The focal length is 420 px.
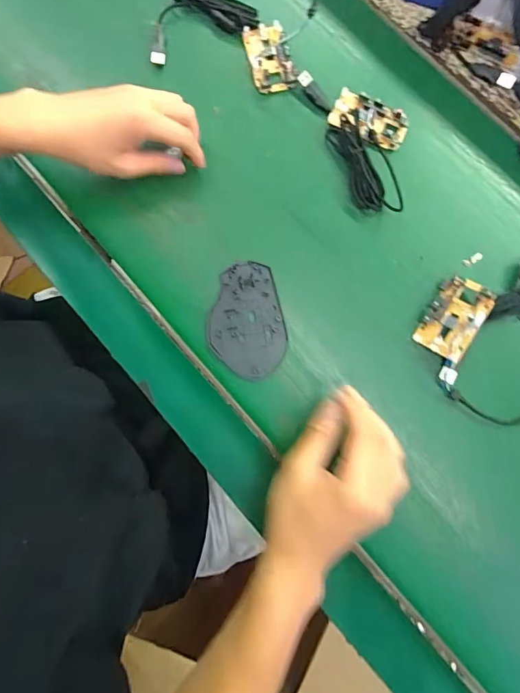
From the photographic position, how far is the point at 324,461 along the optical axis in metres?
0.34

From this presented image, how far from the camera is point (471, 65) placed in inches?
16.42

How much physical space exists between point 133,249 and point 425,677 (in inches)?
18.12

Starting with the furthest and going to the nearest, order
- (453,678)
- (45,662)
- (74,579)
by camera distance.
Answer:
(453,678) → (74,579) → (45,662)

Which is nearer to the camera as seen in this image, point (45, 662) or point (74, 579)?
point (45, 662)

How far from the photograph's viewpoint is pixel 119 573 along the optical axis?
1.169ft

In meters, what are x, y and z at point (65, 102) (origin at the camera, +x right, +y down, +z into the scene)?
(-0.167, -0.210, 0.334)

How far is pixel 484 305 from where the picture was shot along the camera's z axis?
390 mm

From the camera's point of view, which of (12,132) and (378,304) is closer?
(12,132)

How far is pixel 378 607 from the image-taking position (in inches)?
15.61

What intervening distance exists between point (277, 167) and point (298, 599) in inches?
15.13

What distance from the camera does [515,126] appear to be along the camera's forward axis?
1.376 feet

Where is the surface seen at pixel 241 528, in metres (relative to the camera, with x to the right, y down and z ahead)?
(-0.023, 0.228, 0.589)

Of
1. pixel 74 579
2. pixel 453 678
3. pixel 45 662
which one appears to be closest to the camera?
pixel 45 662

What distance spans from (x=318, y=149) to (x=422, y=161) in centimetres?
11.1

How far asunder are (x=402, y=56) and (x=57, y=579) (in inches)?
21.99

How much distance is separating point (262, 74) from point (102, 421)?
1.283ft

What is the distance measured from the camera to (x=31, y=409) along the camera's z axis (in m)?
0.33

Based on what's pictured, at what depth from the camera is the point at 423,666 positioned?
401 millimetres

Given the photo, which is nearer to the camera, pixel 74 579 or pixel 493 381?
pixel 74 579

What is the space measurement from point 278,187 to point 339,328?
0.527ft

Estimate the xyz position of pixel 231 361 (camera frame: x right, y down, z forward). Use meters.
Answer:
(-0.026, 0.011, 0.407)

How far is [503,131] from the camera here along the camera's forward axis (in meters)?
0.42
